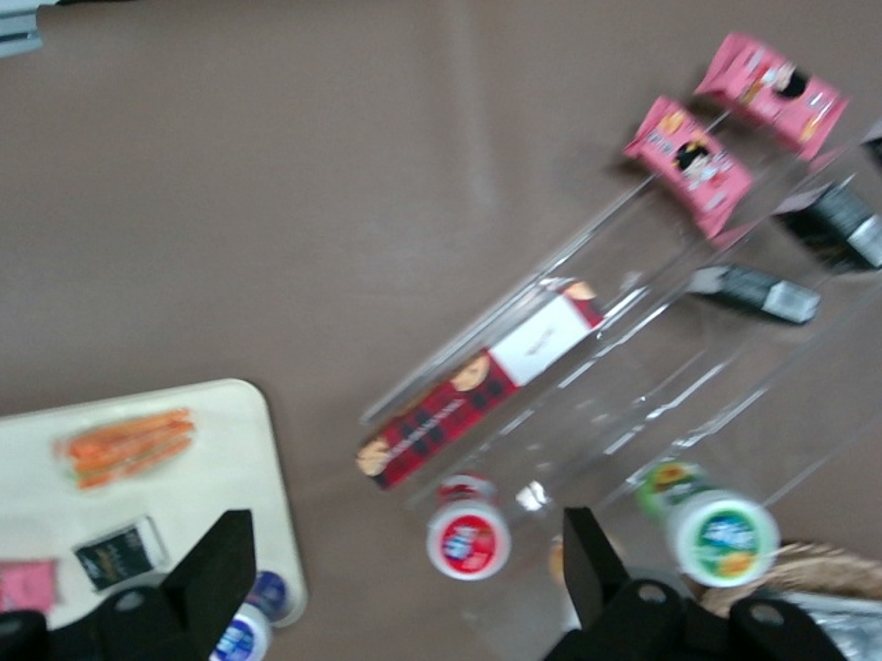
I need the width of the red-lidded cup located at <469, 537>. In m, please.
Looks like 0.057 m.
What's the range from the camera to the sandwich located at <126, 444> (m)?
It's about 0.493 m away.
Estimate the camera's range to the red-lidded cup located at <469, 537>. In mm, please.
Around 382 mm.
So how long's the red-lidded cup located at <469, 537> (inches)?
Roughly 3.3 in at its longest.
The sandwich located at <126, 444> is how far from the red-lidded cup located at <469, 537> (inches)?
Somewhere around 13.3 in.
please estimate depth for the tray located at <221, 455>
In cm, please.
The depth is 55.2 cm.
